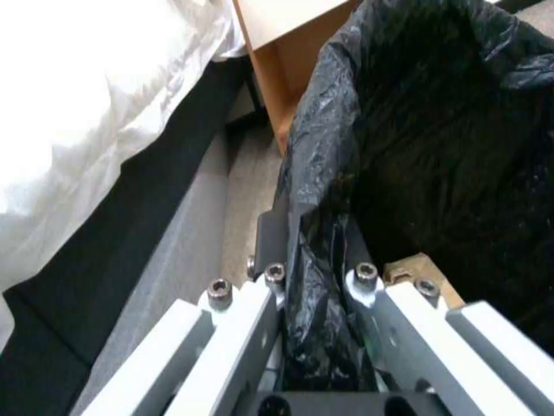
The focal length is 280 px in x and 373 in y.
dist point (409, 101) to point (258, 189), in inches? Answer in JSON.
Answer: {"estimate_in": 28.4}
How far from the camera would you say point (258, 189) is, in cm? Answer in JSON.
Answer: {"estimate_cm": 88.1}
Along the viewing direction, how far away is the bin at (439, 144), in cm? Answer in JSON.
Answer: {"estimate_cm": 19.3}
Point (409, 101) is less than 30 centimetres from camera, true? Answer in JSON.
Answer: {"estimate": true}
